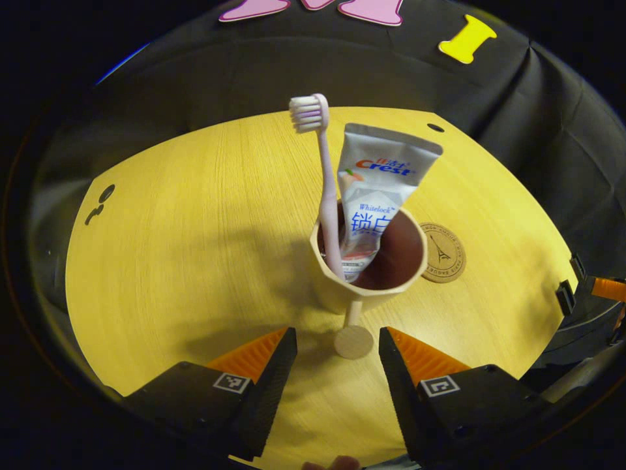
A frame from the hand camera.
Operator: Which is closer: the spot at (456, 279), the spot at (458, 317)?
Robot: the spot at (458, 317)
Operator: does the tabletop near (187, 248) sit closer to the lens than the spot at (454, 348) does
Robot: no
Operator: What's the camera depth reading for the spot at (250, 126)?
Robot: 38.1 cm
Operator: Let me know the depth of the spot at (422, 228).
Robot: 25.2 cm
